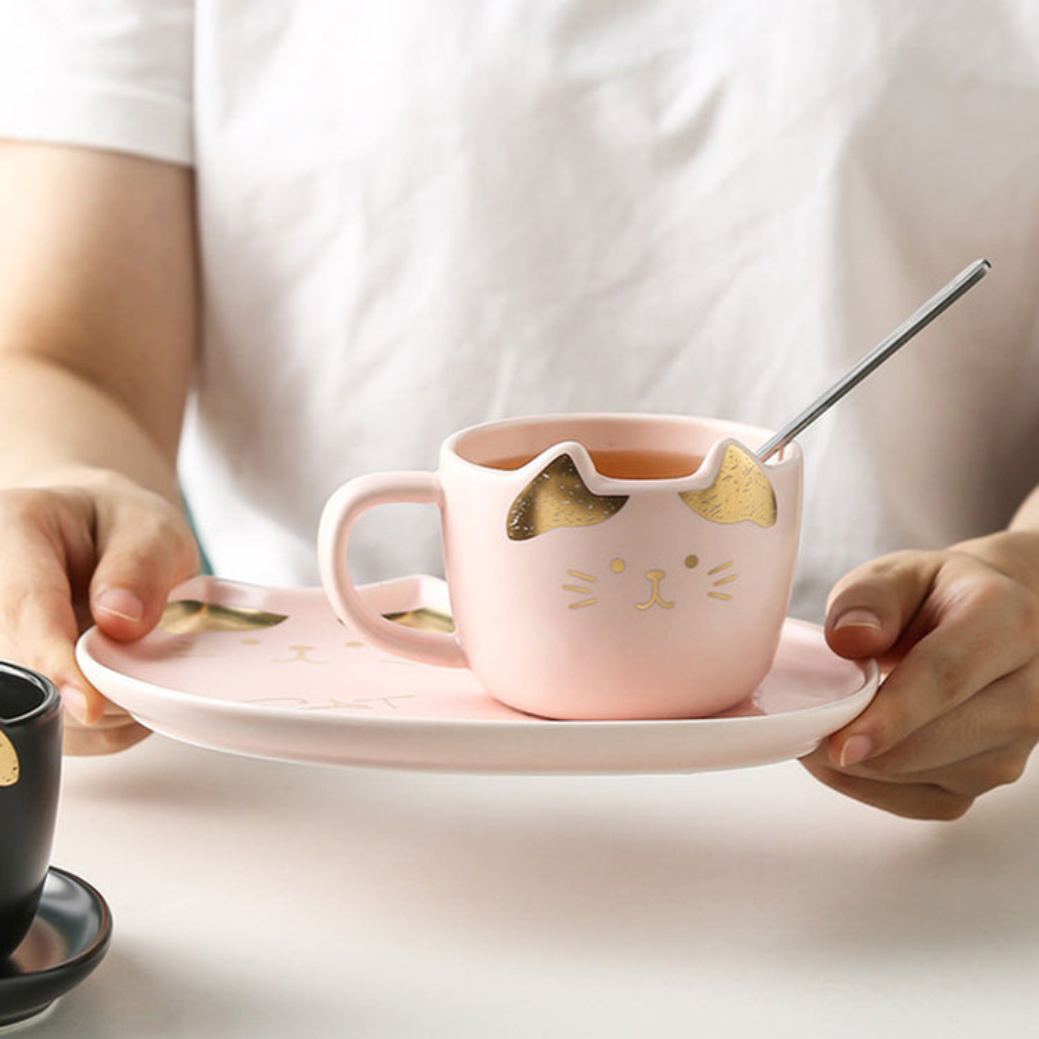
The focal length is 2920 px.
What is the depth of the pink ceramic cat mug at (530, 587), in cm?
71.6
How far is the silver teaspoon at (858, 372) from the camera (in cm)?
73.9
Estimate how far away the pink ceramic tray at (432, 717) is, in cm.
73.7
